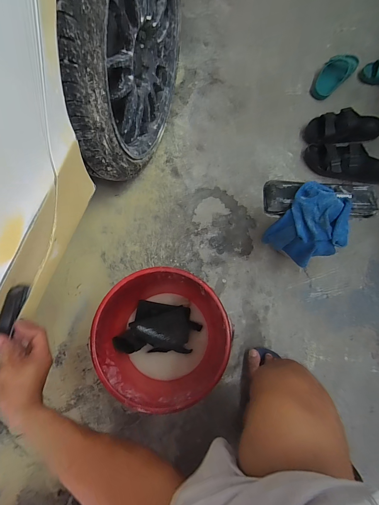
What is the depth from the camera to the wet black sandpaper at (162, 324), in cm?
61.9
